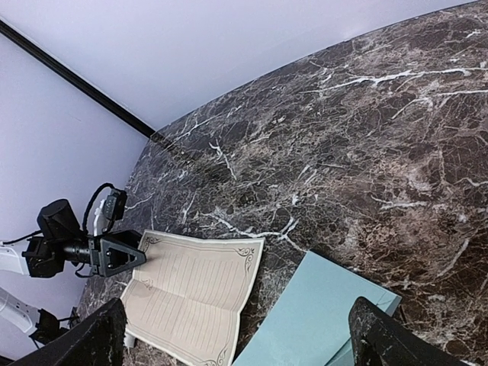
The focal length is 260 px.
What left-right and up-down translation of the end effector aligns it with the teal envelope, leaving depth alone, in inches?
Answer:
2.5 inches to the right, 5.3 inches down.
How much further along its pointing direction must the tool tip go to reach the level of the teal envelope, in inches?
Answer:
3.0 inches.
